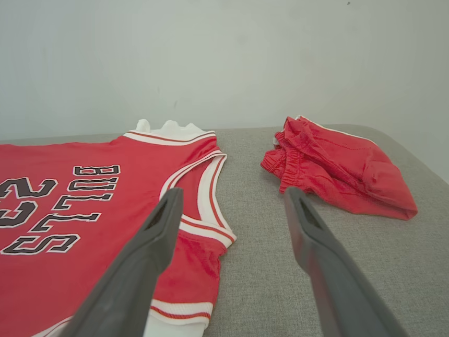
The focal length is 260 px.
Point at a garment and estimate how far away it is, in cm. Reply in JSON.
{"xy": [324, 161], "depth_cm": 29.1}
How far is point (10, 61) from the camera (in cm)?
52.7
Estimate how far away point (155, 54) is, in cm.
53.9
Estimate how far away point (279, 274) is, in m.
0.22
